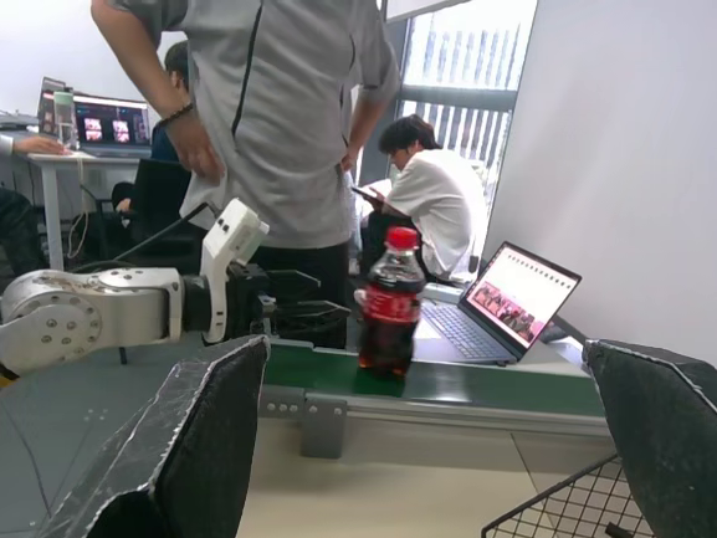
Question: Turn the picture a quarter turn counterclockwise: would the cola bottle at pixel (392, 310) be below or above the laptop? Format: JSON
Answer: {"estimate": "below"}

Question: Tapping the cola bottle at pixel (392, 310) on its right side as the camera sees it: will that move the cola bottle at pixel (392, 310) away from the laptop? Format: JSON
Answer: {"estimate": "yes"}

